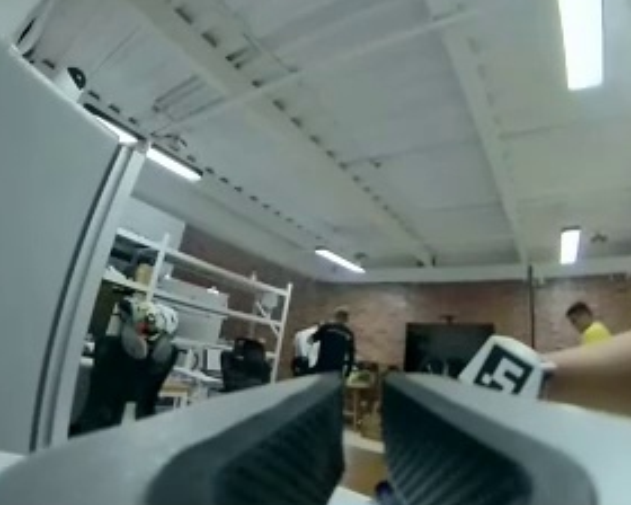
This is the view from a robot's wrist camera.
### What distance separates the surface at column 260, row 46 from the camera? No need to be exact.
Approx. 2.0 metres.

### i need the depth for the surface at column 372, row 343
No need to be exact.
Approx. 4.3 metres.

### Am I right that the surface at column 116, row 280 is closer to the camera than the surface at column 75, row 93, or not?
No.

### distance from camera to the surface at column 192, row 222? No need to be exact.
Approx. 3.9 metres.

### Need depth of the surface at column 370, row 100 from the camera. No need to be exact.
Approx. 2.3 metres.

### How far are the surface at column 240, row 224 and the surface at column 260, row 46 from each other? No need to be exact.
Approx. 2.6 metres.

### How far does the camera sit from the surface at column 240, row 224? No need to be exact.
Approx. 4.3 metres.

